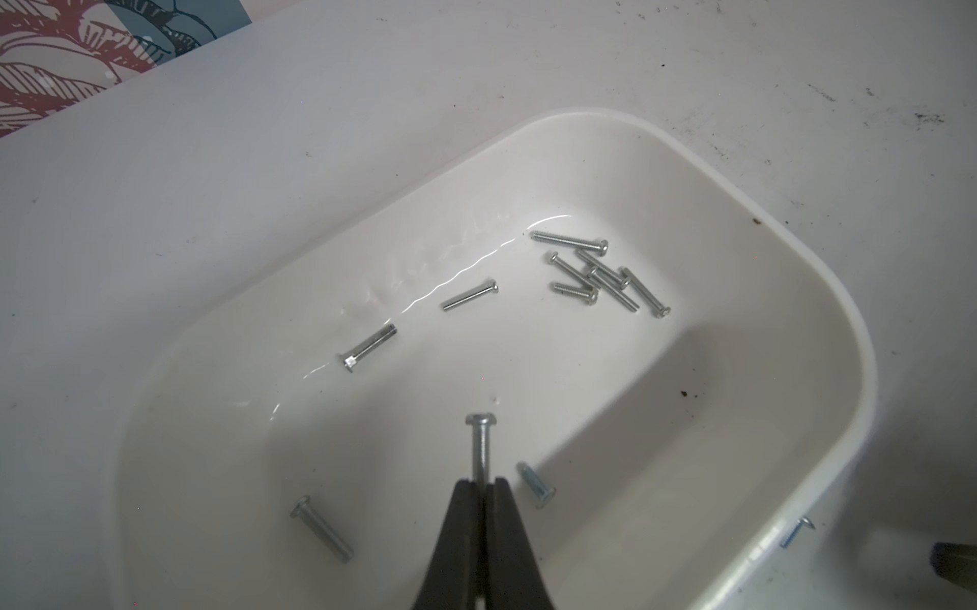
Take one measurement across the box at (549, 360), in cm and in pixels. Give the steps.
Real size ≈ 25.4 cm
Opposite edges: (169, 360), (874, 360)
Size in the image = 874 - 169 = 705 px
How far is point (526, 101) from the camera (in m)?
0.265
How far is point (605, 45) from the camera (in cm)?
28.8
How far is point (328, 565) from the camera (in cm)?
15.0
